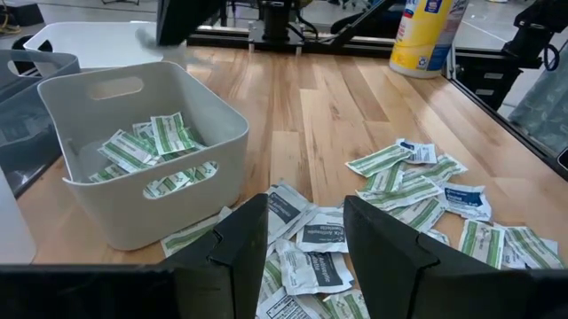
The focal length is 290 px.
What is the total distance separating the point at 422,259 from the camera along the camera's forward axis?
0.203 feet

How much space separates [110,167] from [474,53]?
743 millimetres

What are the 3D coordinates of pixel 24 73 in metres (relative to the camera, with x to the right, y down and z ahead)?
(-0.364, -0.123, 0.396)

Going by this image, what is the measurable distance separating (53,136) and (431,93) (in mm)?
565

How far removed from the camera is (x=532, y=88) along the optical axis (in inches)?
68.12

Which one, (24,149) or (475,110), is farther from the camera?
(475,110)

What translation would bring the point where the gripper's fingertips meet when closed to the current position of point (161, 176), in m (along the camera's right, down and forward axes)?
(-0.097, -0.009, 0.091)

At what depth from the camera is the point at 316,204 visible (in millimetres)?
293

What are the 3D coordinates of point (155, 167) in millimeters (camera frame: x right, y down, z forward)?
(-88, 4, 193)

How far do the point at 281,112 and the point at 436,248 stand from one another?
14.99 inches

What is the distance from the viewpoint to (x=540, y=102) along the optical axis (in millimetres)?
1672

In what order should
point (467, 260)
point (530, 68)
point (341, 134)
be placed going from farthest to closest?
point (530, 68)
point (341, 134)
point (467, 260)

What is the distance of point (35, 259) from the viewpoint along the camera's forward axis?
0.223 meters

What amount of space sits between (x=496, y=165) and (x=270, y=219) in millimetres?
304

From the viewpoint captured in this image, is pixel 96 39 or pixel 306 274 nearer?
pixel 306 274

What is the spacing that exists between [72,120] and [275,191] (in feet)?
0.763

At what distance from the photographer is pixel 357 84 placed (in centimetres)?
52.7

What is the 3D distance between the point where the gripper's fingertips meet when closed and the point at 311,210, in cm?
17.1

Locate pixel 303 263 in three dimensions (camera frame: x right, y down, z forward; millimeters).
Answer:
(14, 82, 232)

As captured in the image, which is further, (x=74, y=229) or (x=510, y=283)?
(x=74, y=229)

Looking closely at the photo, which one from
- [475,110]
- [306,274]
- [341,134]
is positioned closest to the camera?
[306,274]

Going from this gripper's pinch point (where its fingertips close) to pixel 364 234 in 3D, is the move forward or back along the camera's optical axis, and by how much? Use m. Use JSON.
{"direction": "back", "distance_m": 0.022}

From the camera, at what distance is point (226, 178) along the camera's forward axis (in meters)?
0.247

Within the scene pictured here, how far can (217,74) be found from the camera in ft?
1.729

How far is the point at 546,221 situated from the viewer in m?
0.297

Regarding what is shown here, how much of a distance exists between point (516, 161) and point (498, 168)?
3.8 cm

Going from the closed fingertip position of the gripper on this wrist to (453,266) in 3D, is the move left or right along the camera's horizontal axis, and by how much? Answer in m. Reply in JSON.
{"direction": "right", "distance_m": 0.024}
